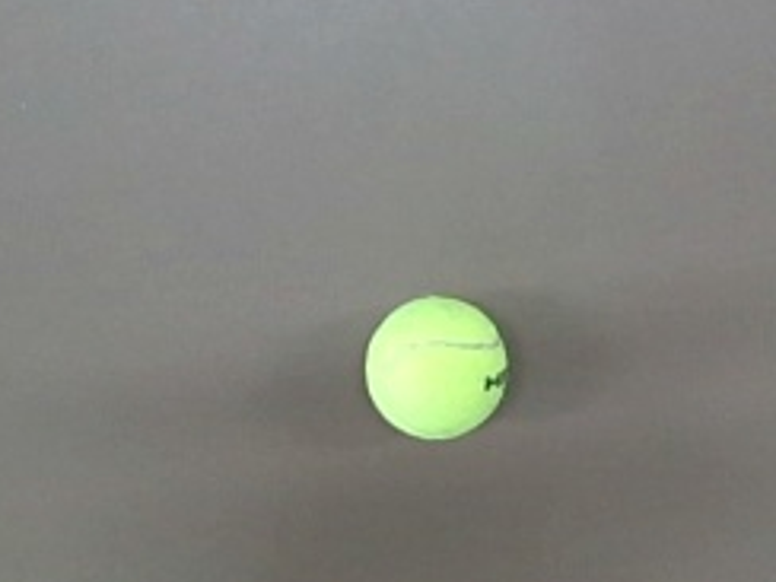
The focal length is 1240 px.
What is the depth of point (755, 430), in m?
0.61
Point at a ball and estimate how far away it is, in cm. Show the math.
Pixel: (437, 367)
Opposite edges: (364, 368), (507, 368)
Span in pixels = 507 − 364 = 143 px
Real span ≈ 6.5 cm
Distance = focal length × real span / span in pixels = 1240 × 6.5 / 143 = 56.4 cm
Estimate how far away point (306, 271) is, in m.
0.60
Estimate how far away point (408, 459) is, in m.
0.61
